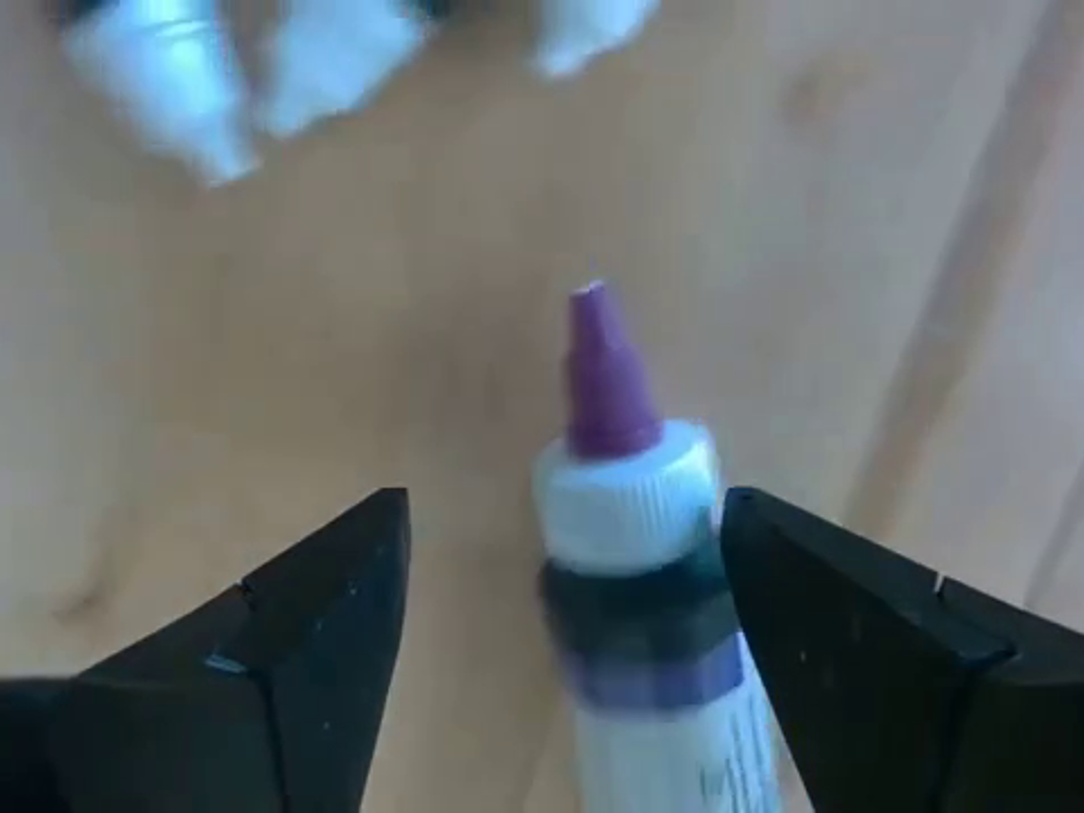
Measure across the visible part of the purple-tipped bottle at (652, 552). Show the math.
Physical span ≈ 2.7 cm
Opposite edges: (541, 575), (718, 540)
Span in the image = √((718 − 541)² + (575 − 540)²) = 180 px
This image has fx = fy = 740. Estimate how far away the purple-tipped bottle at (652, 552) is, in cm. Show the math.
Depth = focal length × physical span ÷ span in the image = 740 × 2.7 ÷ 180 = 11.1 cm
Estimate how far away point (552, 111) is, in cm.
11.7
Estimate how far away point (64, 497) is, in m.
0.13
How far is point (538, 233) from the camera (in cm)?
12.2
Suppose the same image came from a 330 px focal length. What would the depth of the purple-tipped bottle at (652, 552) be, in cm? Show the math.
Depth = focal length × physical span ÷ span in the image = 330 × 2.7 ÷ 180 = 5.0 cm
